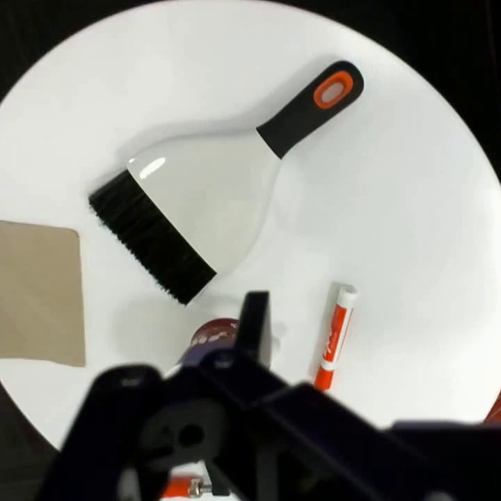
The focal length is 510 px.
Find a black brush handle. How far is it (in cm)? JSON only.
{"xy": [320, 101], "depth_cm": 44.2}
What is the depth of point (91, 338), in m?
0.581
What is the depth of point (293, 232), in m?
0.513
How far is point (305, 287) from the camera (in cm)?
53.0
